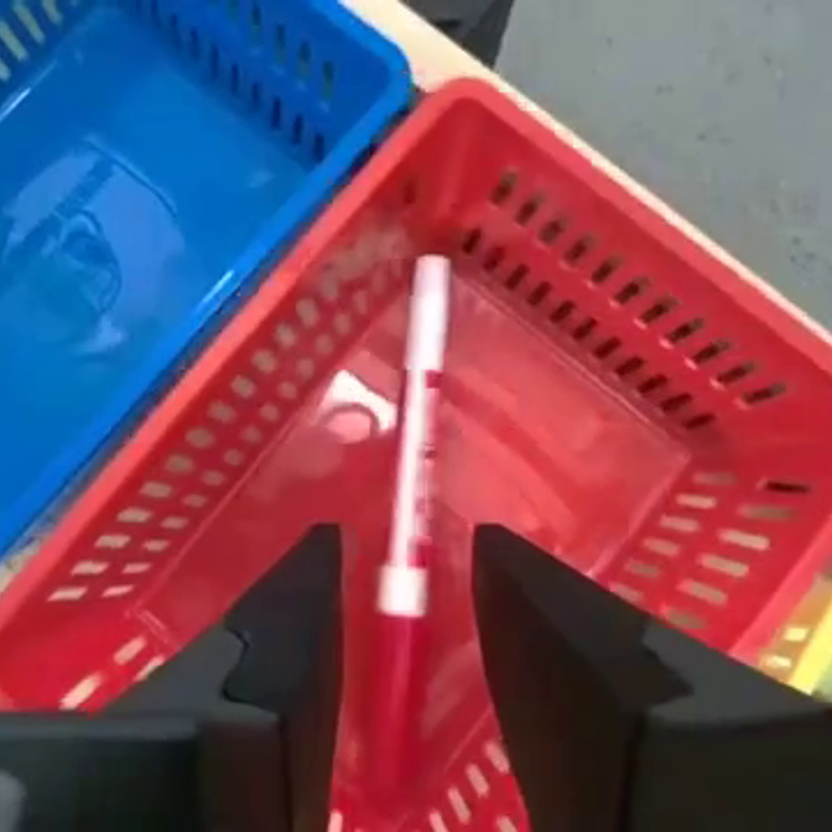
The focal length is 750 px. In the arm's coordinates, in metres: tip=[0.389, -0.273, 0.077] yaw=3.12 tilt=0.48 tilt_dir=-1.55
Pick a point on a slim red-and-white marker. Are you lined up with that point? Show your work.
Slim red-and-white marker: pixel (396, 671)
Going straight down, the gripper lands at: (387, 534)
Offset right in the image ≈ 0.003 m
Offset up in the image ≈ -0.033 m
Image right, in the arm's axes = (cos(yaw), sin(yaw)) = (cos(3.12), sin(3.12)) = (-1.000, 0.022)
Image up, in the arm's axes = (-sin(yaw), cos(yaw)) = (-0.022, -1.000)
Move = offset right × image right + offset up × image up = 0.003 × (-1.000, 0.022) + (-0.033) × (-0.022, -1.000) = (-0.002, 0.033) m
New position = tip + move = (0.389, -0.273) + (-0.002, 0.033) = (0.387, -0.240) m
Length of the move = √((-0.002)² + 0.033²) = 0.033 m
Lined up (within 0.02 m)? 0.033 ≥ 0.02, so no
